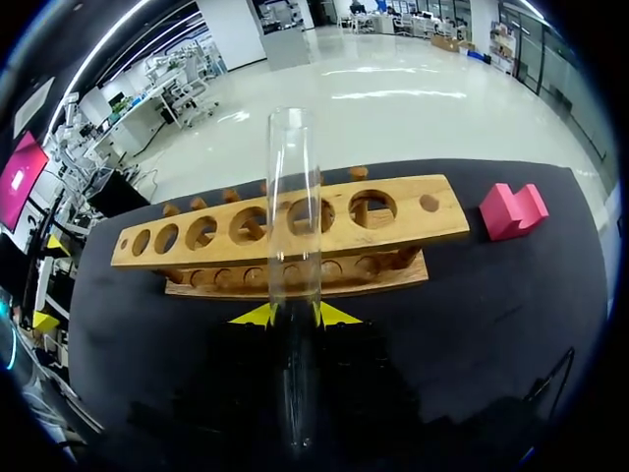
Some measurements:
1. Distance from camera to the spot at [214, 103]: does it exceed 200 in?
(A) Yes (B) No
B
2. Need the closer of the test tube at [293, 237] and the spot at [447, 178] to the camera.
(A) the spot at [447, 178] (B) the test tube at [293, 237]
B
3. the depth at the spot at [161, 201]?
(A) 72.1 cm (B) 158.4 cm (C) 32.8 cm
B
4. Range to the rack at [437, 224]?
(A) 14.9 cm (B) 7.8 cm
B
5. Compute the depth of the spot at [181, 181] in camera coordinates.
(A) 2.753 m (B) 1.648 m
B
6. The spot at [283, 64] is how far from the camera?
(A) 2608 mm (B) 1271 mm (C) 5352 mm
A
